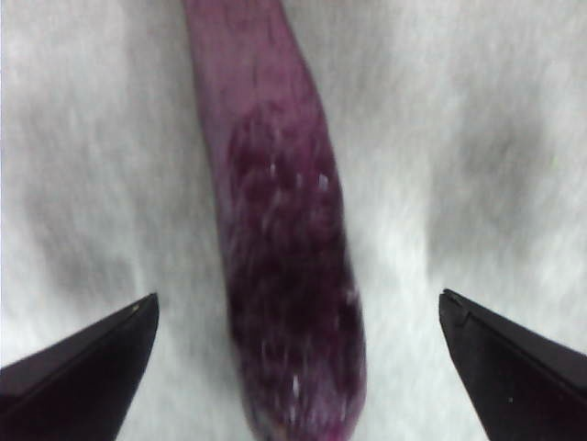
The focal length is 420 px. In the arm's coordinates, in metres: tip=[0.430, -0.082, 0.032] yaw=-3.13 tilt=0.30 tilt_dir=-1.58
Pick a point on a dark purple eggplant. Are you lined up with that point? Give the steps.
Dark purple eggplant: at (285, 277)
Going straight down, the gripper lands at: (300, 305)
Error right in the picture ≈ -0.004 m
Error up in the picture ≈ 0.013 m
Picture right, in the arm's axes = (cos(yaw), sin(yaw)) = (cos(-3.13), sin(-3.13)) = (-1.000, -0.012)
Picture up, in the arm's axes = (-sin(yaw), cos(yaw)) = (0.012, -1.000)
Move = error right × picture right + error up × picture up = -0.004 × (-1.000, -0.012) + 0.013 × (0.012, -1.000) = (0.004, -0.013) m
Target = tip + move = (0.430, -0.082) + (0.004, -0.013) = (0.434, -0.095) m
Length of the move = √(0.004² + (-0.013)²) = 0.014 m
Lined up (within 0.02 m)? 0.014 < 0.02, so yes
